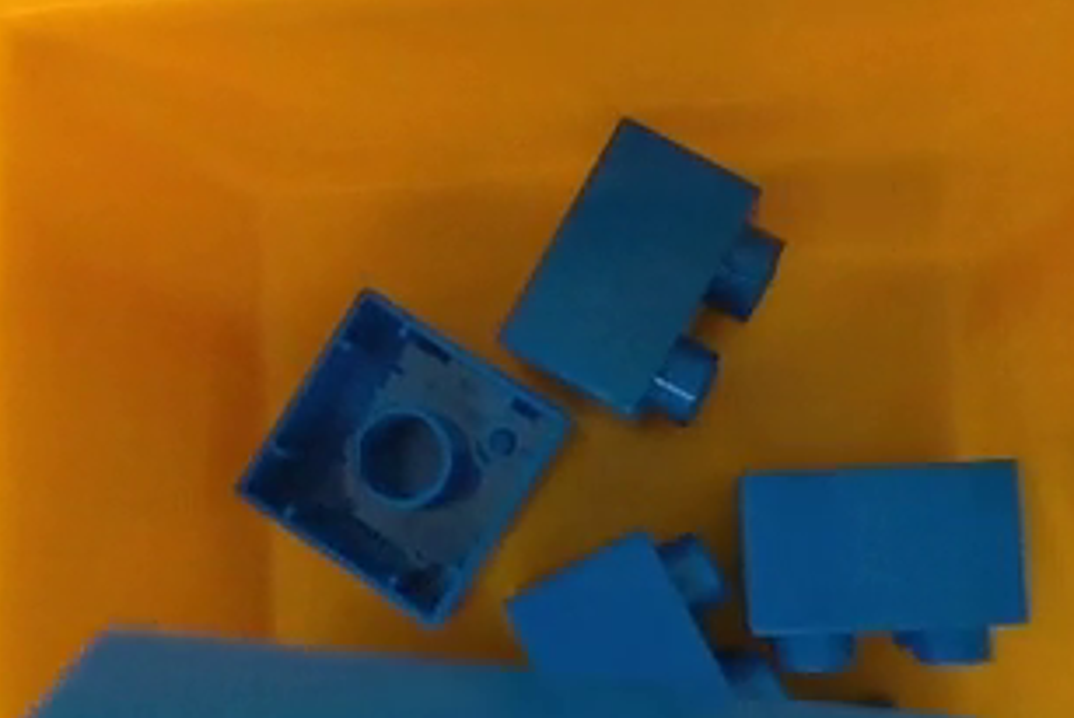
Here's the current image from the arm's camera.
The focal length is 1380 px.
[request] If the orange bin @ (208, 120) were nudged away from the picture's centre line, which way would it travel, left or right?
[reply] Left
[request] Would the orange bin @ (208, 120) be on the right or left hand side of a person facing the camera head-on?
[reply] Right
